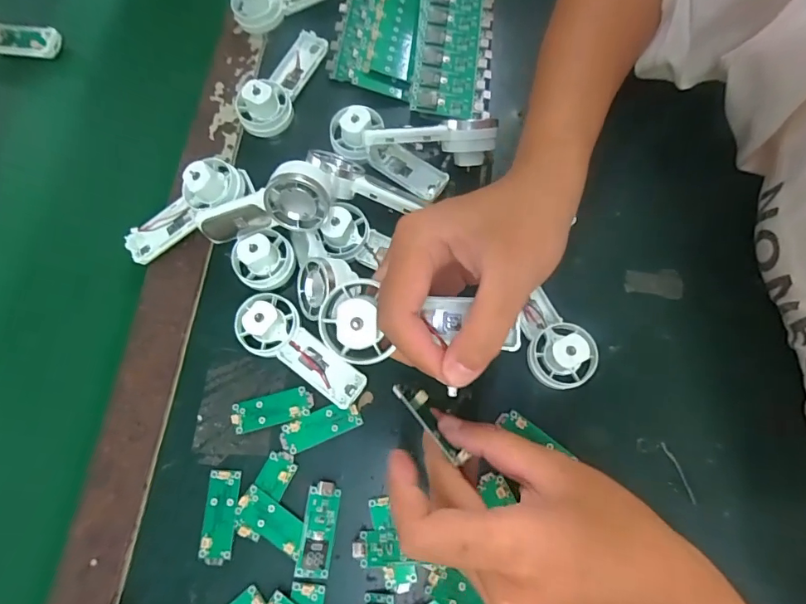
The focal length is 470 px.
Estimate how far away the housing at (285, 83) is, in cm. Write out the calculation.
Endpoints: (304, 30), (250, 134)
Physical size ≈ 8.8 cm
Size in the image = √((304 − 250)² + (134 − 30)²) = 117 px
Depth = focal length × physical size ÷ size in the image = 470 × 8.8 ÷ 117 = 35.4 cm
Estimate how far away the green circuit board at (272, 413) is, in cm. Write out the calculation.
Endpoints: (231, 421), (313, 398)
Physical size ≈ 5.4 cm
Size in the image = √((313 − 231)² + (421 − 398)²) = 85 px
Depth = focal length × physical size ÷ size in the image = 470 × 5.4 ÷ 85 = 29.9 cm
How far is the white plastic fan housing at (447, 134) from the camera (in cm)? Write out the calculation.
Endpoints: (364, 145), (496, 139)
Physical size ≈ 9.2 cm
Size in the image = √((496 − 364)² + (145 − 139)²) = 132 px
Depth = focal length × physical size ÷ size in the image = 470 × 9.2 ÷ 132 = 32.8 cm
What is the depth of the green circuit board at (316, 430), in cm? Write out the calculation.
Endpoints: (280, 443), (357, 409)
Physical size ≈ 5.3 cm
Size in the image = √((357 − 280)² + (443 − 409)²) = 84 px
Depth = focal length × physical size ÷ size in the image = 470 × 5.3 ÷ 84 = 29.7 cm
